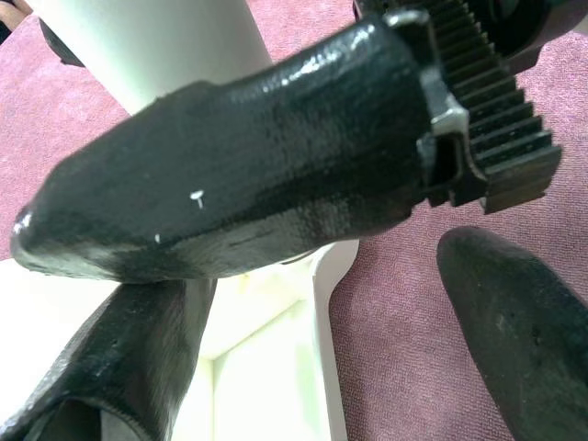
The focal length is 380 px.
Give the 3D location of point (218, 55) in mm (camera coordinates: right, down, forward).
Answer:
(-18, -37, 86)

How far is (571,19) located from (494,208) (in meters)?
0.04

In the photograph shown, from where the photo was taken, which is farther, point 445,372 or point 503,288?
point 445,372

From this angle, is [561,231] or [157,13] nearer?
[157,13]

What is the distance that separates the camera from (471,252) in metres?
0.09

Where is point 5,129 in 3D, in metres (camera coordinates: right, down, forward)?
(-0.279, -0.083, 0.356)

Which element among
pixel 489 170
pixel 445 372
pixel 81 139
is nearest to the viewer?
pixel 489 170

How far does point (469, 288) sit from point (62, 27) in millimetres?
102

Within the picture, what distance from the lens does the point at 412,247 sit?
0.599ft

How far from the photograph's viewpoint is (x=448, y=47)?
0.218 feet

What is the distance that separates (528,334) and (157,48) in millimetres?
90

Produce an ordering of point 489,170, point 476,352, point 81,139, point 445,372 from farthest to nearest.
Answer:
point 81,139 > point 445,372 > point 476,352 > point 489,170

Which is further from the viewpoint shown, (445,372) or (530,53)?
(445,372)

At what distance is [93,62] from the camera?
8.2 centimetres

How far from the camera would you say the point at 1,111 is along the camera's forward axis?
0.38 metres

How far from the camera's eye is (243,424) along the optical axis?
0.545 feet

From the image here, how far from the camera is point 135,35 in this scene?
76 mm

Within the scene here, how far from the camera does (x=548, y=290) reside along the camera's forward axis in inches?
2.54

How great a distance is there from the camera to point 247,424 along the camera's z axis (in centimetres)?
16.5

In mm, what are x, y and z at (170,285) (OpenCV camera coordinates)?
(-24, 13, 70)

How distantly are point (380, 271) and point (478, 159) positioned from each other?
0.13 metres

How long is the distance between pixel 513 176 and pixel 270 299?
0.14 meters

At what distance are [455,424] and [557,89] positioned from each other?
177 millimetres
